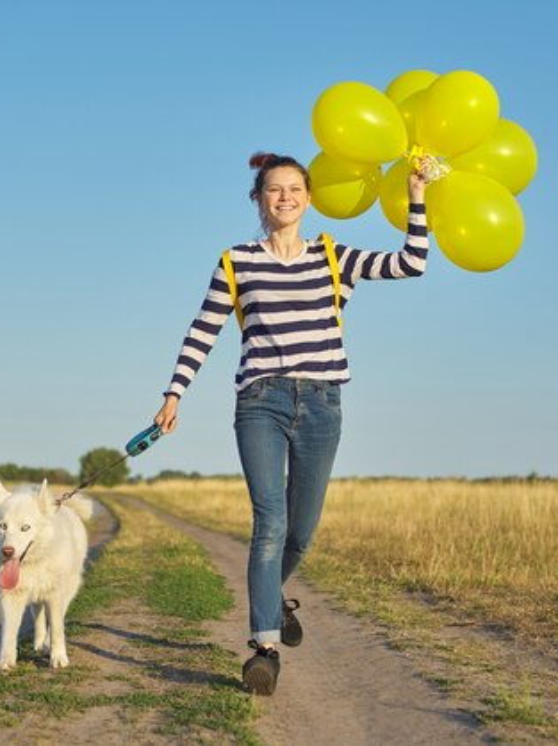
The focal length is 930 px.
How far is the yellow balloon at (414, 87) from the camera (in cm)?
686.7
